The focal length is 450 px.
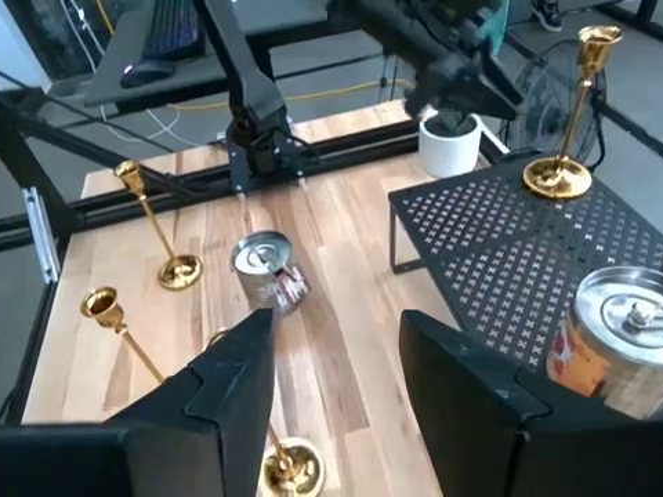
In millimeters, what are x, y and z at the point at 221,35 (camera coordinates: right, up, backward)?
(-156, 302, -621)

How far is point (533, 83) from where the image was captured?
1652 mm

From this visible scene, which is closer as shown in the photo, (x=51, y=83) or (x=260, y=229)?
(x=260, y=229)

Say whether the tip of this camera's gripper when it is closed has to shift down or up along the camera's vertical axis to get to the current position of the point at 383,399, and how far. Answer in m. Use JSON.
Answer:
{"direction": "down", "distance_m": 0.149}

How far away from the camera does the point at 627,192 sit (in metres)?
1.93

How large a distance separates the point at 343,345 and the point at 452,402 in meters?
0.48

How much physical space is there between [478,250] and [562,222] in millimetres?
93

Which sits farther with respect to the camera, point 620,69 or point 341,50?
point 341,50

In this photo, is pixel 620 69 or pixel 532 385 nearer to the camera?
pixel 532 385

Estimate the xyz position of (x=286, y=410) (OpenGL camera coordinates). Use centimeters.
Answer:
(-5.1, -18.2, -49.9)

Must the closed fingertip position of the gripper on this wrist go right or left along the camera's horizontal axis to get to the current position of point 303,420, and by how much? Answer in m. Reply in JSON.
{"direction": "left", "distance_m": 0.035}

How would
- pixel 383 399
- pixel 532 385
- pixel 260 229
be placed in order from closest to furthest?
pixel 532 385
pixel 383 399
pixel 260 229

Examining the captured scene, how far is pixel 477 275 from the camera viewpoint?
435 millimetres

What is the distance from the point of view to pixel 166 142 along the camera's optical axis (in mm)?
2461

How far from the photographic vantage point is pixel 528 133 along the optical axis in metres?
1.69

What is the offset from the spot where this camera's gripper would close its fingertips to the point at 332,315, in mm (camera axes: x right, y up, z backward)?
(-3, -68, -475)

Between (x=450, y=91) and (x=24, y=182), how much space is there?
0.64 meters

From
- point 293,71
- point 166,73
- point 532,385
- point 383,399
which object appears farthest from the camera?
point 293,71

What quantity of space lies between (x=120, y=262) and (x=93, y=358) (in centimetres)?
17.6

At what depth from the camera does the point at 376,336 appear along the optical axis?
0.56 meters

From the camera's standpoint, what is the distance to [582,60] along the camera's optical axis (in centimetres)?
41.3

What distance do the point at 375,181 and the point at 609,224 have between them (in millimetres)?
380

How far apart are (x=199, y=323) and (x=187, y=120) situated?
7.601ft

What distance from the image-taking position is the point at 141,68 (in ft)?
3.25

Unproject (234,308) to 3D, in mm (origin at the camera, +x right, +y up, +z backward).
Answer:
(-134, -82, -607)

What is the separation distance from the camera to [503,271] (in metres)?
0.43

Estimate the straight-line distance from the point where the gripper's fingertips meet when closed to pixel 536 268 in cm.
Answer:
37.4
